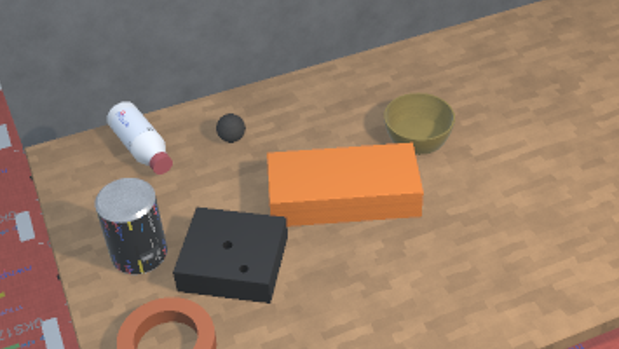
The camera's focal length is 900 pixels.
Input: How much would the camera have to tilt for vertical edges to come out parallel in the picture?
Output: 46°
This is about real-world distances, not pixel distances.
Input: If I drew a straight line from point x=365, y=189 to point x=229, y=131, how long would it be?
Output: 23 cm
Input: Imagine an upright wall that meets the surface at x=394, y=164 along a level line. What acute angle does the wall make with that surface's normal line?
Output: 0°
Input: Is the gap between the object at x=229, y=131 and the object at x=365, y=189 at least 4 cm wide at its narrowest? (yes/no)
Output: yes
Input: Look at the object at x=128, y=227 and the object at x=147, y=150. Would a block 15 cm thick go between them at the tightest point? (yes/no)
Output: no
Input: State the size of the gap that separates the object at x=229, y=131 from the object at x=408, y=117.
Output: 20 cm
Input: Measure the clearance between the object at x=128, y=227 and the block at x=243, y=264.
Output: 3 cm
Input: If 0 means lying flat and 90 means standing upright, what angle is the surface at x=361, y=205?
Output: 88°
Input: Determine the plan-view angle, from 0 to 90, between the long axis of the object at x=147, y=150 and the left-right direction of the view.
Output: 56°
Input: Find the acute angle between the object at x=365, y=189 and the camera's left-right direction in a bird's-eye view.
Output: 4°
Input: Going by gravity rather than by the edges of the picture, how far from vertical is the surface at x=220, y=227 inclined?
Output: 90°
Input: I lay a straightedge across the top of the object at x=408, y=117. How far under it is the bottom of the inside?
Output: 4 cm
